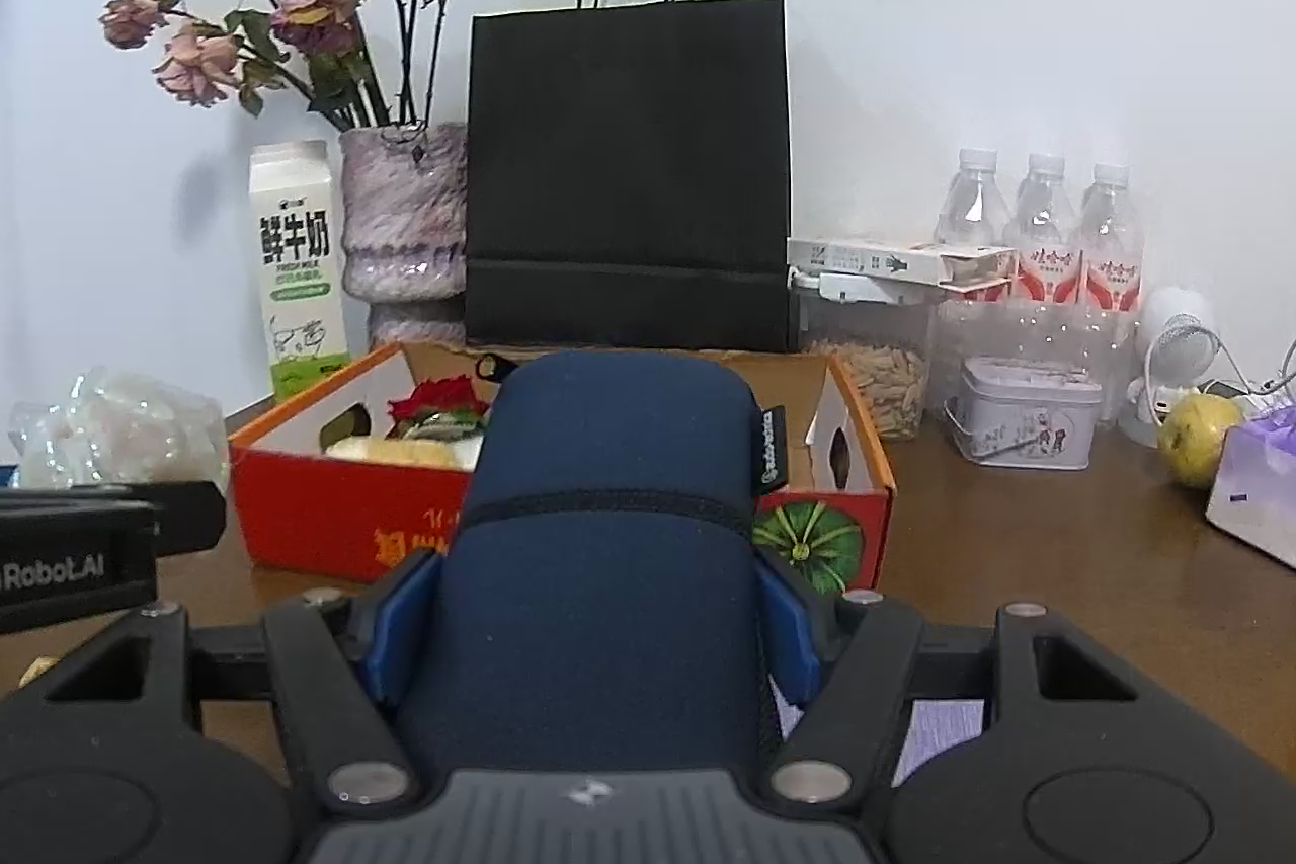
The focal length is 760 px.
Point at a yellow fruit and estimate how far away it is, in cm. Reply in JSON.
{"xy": [1196, 427], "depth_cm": 39.4}
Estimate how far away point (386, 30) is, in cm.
63.1
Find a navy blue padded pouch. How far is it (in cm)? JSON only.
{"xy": [593, 610], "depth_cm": 11.1}
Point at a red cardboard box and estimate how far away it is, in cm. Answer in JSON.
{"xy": [318, 514], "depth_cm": 35.0}
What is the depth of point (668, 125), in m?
0.512
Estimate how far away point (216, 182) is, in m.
0.773
